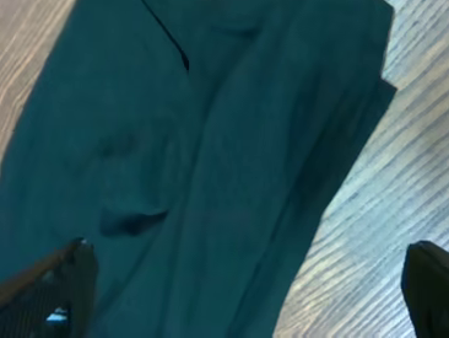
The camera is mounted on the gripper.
The black fabric at column 210, row 97 lies ahead of the gripper tips, along the gripper axis, by 18.1 cm.
